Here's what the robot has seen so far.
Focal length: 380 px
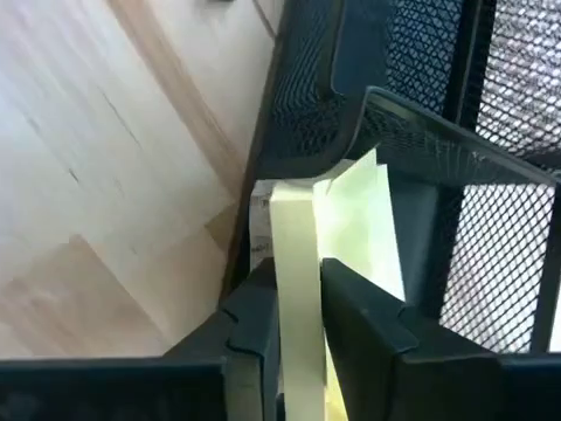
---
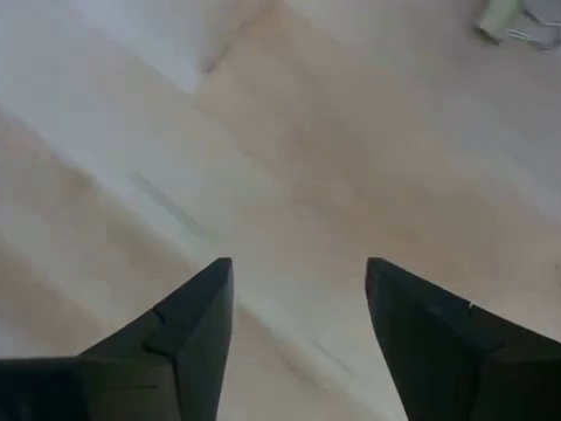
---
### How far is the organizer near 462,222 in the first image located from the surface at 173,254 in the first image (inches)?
5.1

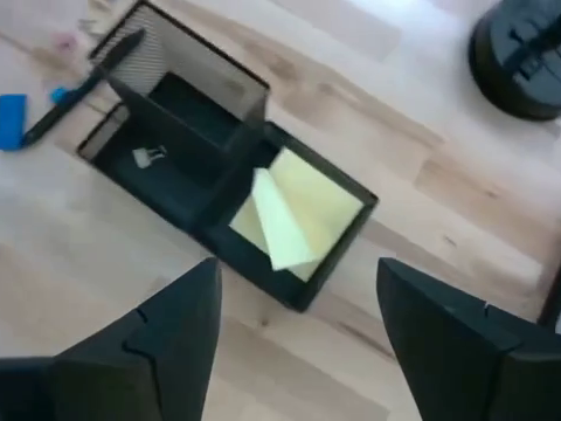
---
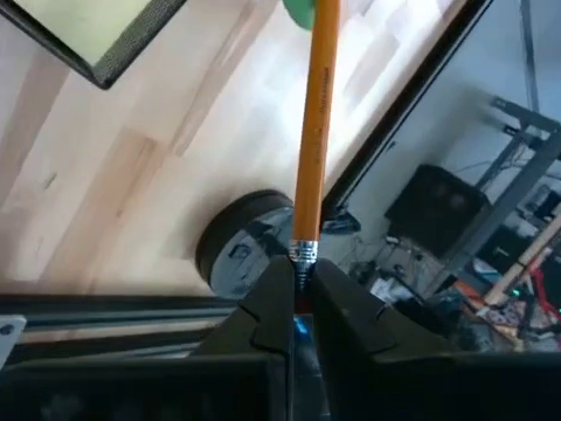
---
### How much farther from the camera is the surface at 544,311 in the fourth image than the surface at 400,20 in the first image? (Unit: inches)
104.4

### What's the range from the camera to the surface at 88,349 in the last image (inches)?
13.7

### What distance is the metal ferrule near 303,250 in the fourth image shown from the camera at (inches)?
3.9

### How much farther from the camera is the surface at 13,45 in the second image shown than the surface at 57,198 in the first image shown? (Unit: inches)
1.3

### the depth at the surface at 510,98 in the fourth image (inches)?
113.0

